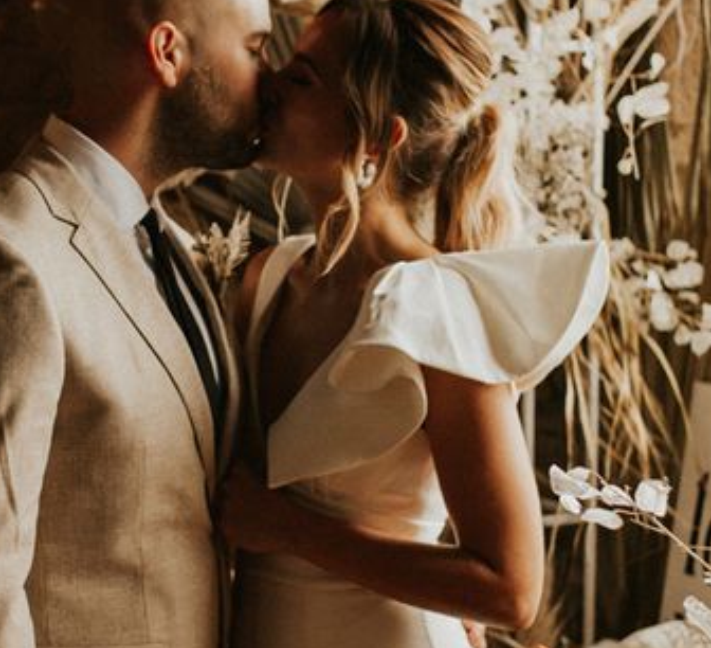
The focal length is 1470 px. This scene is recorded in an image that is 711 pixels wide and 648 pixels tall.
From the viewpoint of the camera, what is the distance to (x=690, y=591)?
202 cm

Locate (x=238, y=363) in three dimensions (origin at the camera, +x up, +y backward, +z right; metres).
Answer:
(-0.04, -1.68, -0.13)

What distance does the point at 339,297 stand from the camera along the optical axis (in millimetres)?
1658

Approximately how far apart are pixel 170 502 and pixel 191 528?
0.15 feet

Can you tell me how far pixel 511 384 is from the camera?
59.0 inches

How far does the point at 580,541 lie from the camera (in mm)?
2321

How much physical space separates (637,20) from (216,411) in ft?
2.55

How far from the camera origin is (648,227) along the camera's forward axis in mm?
2217

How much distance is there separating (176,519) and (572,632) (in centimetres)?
111

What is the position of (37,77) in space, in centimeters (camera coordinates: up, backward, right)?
(50, -290, -64)

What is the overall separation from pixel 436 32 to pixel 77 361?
0.54 meters

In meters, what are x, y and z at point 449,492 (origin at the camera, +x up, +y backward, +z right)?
(-0.17, -1.49, 0.09)

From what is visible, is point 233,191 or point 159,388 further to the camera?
point 233,191

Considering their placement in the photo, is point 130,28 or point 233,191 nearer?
point 130,28

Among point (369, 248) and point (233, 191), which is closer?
point (369, 248)

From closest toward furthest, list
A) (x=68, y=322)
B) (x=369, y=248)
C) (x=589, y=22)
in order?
(x=68, y=322), (x=369, y=248), (x=589, y=22)

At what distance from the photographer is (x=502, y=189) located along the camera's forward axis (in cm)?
170

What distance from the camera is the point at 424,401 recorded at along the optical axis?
4.90 ft

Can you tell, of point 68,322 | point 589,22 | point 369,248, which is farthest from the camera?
point 589,22

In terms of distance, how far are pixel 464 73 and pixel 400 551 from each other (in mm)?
510

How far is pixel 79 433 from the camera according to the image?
55.3 inches

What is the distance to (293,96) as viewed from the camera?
1.61 metres

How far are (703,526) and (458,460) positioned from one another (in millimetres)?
555
